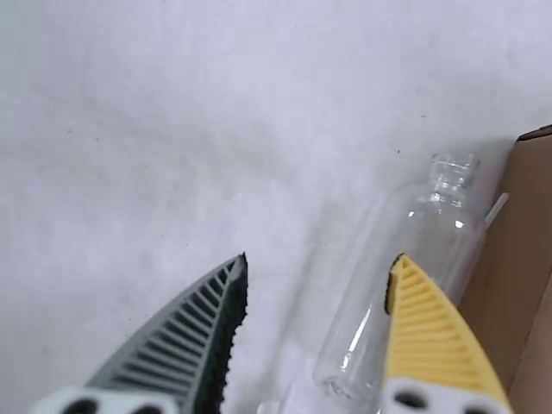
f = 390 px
The distance from the camera to pixel (x=417, y=21) is 18 cm.
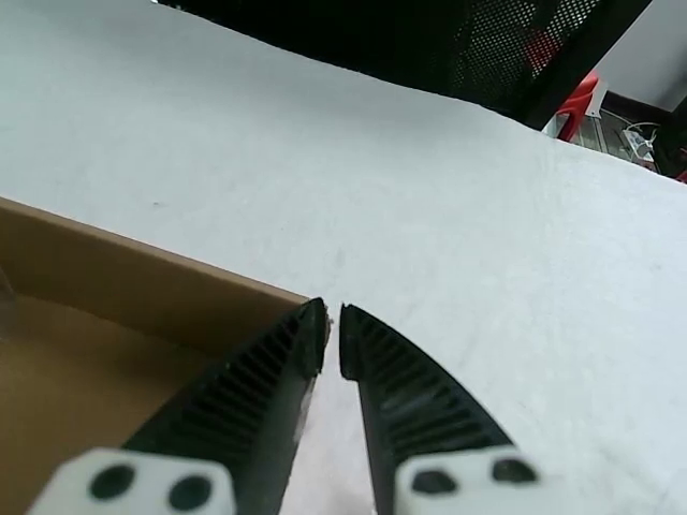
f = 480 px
The distance from the camera to the box near (x=130, y=291) is 18 cm.
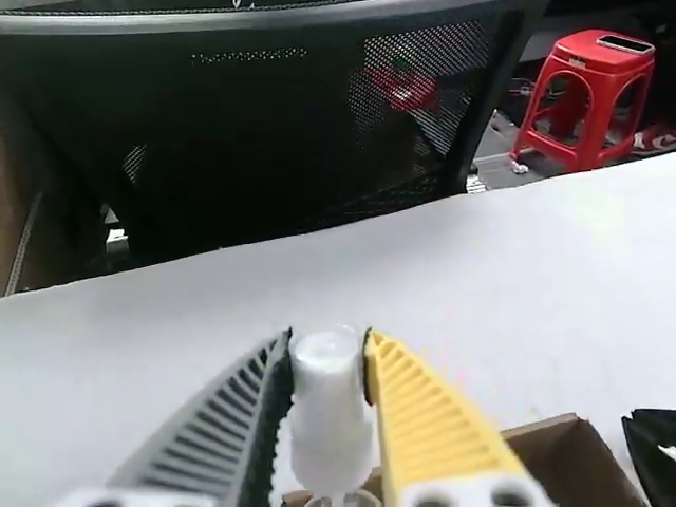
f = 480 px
The distance from the camera to the white translucent bottle near (x=329, y=413) is 13 cm.
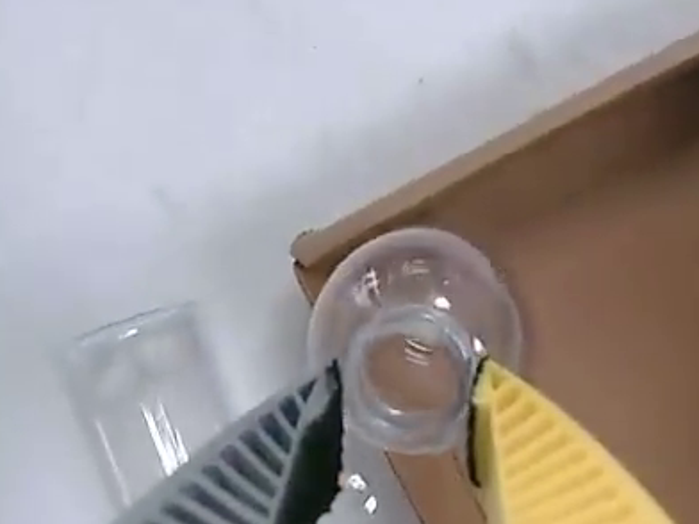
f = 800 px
The distance from the camera to the cardboard box near (x=689, y=323) is 21 cm.
